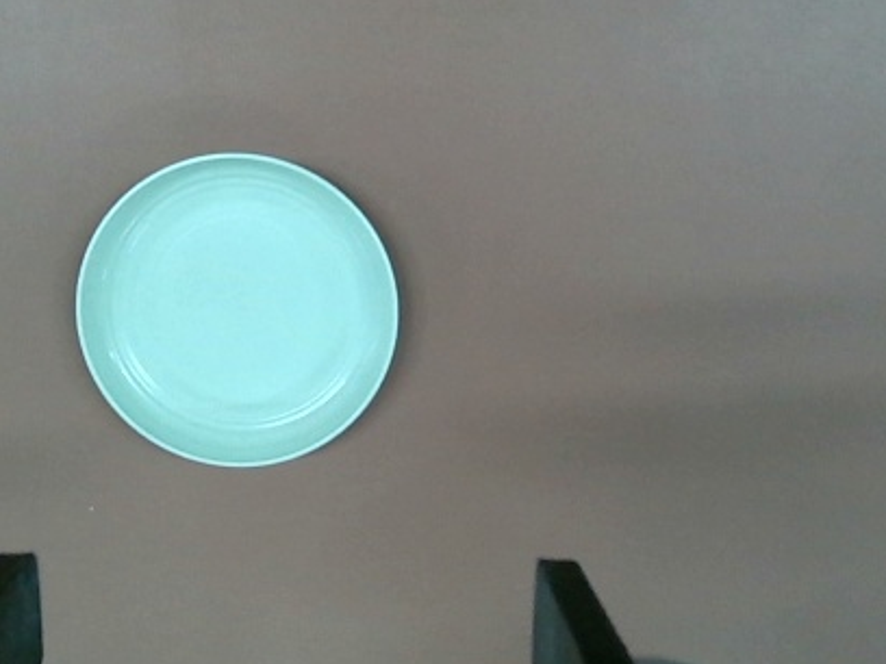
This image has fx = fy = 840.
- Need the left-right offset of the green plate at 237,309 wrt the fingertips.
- left by 2.3 inches
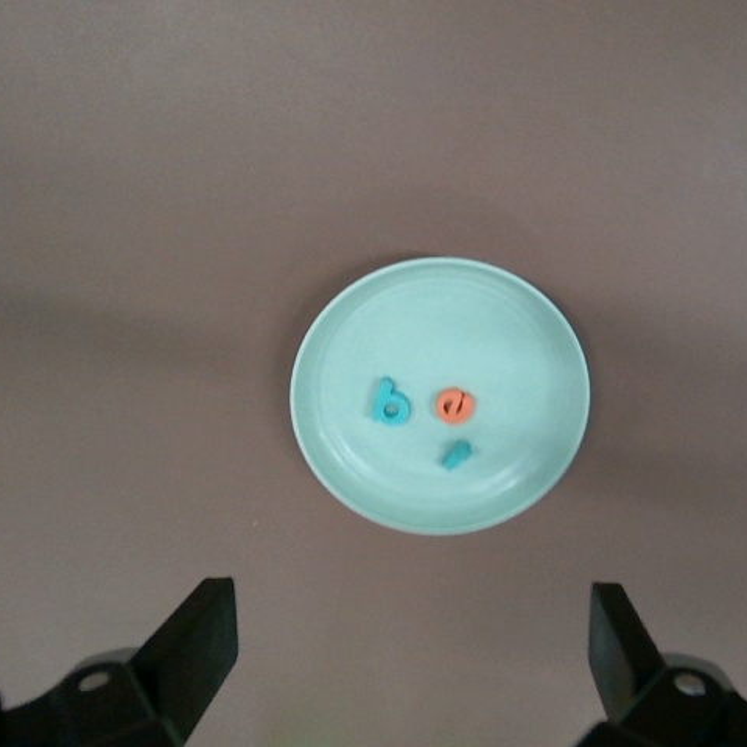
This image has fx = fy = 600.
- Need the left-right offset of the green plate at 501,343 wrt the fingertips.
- right by 1.7 inches
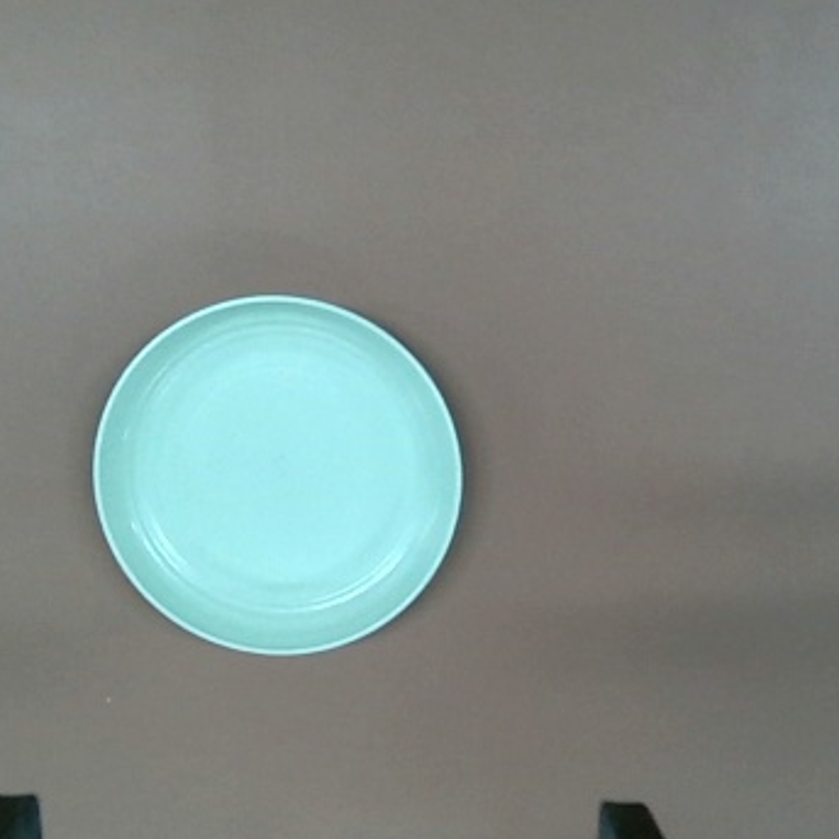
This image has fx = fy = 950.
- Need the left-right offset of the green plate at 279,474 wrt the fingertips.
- left by 1.9 inches
